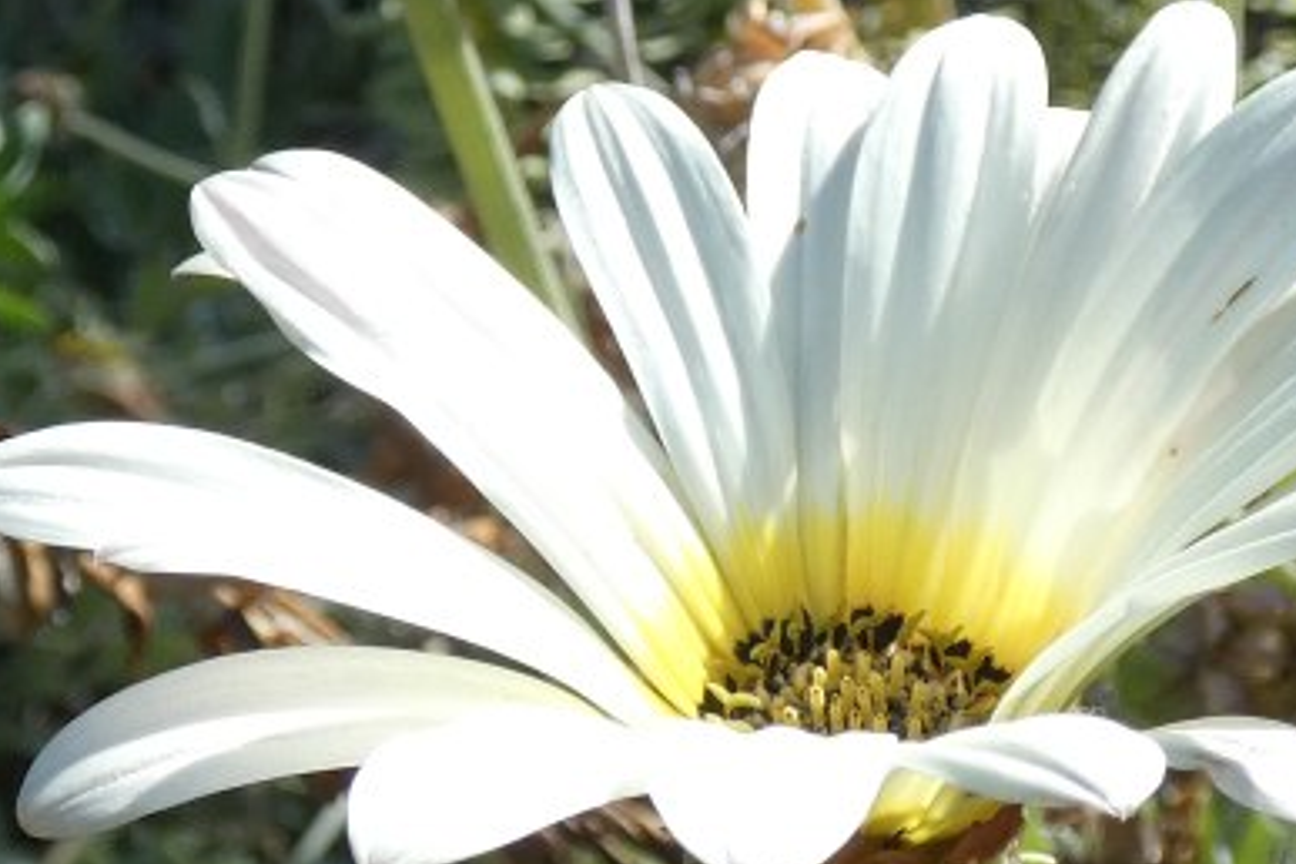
Question: How long do you think the floral disc florets is? Measure in cm.
Answer: 1.5 cm

Question: Which of the white petal @ (279, 537) or the floral disc florets is the shorter distance from the camera?
Answer: the white petal

